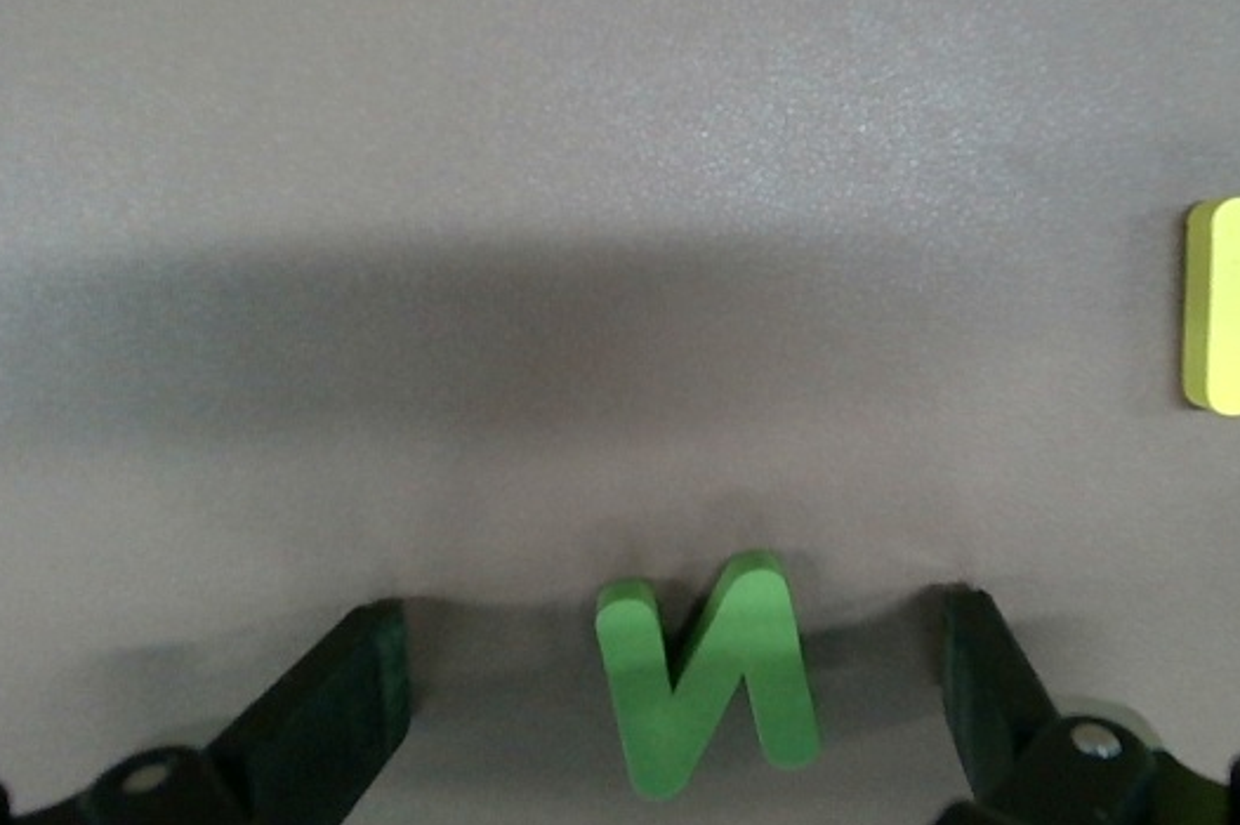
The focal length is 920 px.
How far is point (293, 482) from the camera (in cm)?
13.8
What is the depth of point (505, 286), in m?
0.138
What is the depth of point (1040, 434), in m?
0.144
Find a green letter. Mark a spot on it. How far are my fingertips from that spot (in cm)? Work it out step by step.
Where the fingertips would meet: pixel (675, 609), depth ≈ 16.4 cm
Green letter: pixel (748, 632), depth ≈ 13.6 cm
Ahead = object depth - fingertip depth = 13.6 - 16.4 = -2.8 cm
Right of the fingertips ≈ 1.3 cm
Down from the fingertips ≈ -0.7 cm
Straight-line distance = sqrt(ahead^2 + right^2 + down^2) = sqrt((-2.8)^2 + 1.3^2 + (-0.7)^2) = 3.2 cm
